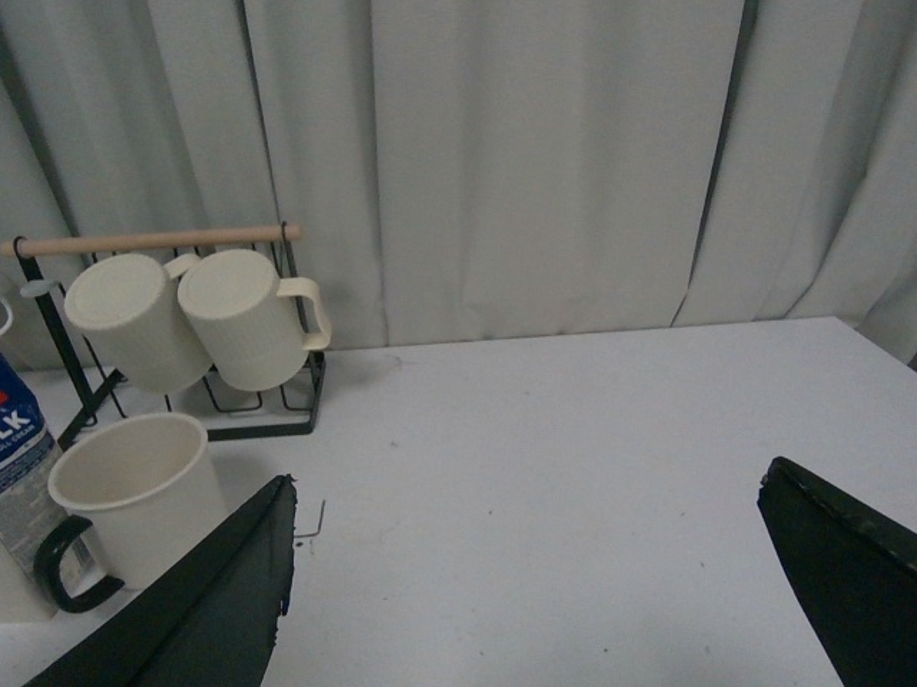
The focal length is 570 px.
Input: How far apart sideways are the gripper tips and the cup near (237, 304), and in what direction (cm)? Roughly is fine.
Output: 18 left
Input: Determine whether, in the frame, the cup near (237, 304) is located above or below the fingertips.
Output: above
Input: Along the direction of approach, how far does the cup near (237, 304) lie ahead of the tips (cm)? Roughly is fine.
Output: 31
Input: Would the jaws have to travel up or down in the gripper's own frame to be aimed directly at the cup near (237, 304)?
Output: down
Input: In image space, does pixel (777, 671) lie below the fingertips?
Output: yes
